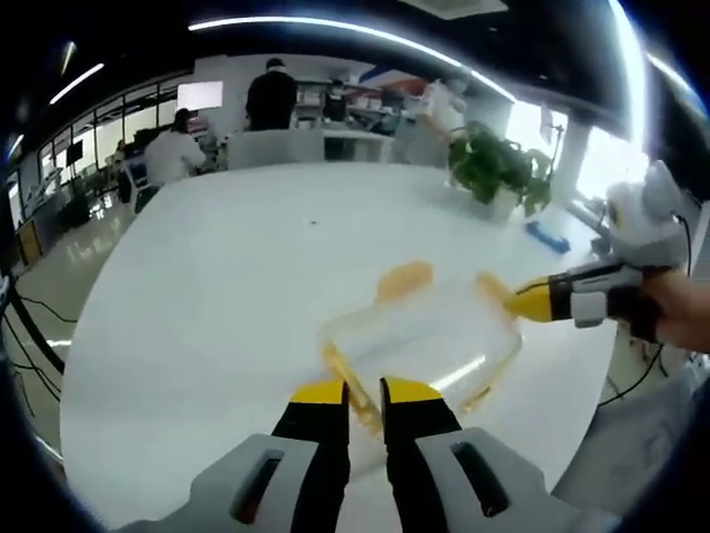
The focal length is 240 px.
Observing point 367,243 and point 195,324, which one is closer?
point 195,324

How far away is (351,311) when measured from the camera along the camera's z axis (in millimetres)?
304

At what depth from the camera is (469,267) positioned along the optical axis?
42.5 cm

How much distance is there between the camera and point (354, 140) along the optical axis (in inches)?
114.96

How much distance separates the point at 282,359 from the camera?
0.233 meters

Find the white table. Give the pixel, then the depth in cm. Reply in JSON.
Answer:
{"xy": [223, 278], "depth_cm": 32.5}

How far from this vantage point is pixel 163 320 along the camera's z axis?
0.237 meters

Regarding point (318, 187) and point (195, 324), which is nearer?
point (195, 324)

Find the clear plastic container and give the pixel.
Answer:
[427,333]

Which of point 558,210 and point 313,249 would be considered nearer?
point 313,249

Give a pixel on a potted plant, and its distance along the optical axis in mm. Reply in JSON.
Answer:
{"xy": [494, 168], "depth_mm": 553}

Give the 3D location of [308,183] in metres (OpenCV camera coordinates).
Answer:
(-0.178, -0.282, 0.747)

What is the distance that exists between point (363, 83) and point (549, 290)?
4.798 metres

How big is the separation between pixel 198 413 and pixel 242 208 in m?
0.517

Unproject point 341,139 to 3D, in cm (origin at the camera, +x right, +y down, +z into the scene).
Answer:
(-29.5, -182.5, 300.6)

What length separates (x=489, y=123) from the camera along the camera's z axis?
371.2 cm

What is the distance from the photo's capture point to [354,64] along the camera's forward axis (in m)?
3.207

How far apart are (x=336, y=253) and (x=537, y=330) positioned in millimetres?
373

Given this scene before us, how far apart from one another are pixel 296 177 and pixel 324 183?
142 millimetres

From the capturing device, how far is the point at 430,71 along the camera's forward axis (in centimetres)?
313.9
